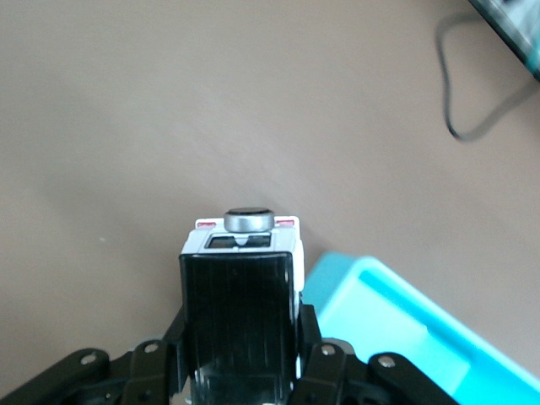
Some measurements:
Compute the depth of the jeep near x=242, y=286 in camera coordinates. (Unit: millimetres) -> 125 millimetres.
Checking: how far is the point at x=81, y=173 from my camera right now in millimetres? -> 315 millimetres.
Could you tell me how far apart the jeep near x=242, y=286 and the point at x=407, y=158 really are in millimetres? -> 300 millimetres.
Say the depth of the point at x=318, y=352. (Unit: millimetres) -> 114 millimetres.
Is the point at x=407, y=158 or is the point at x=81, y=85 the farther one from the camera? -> The point at x=407, y=158.
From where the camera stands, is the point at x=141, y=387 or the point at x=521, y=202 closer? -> The point at x=141, y=387.
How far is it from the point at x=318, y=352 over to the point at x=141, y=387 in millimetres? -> 58 millimetres.
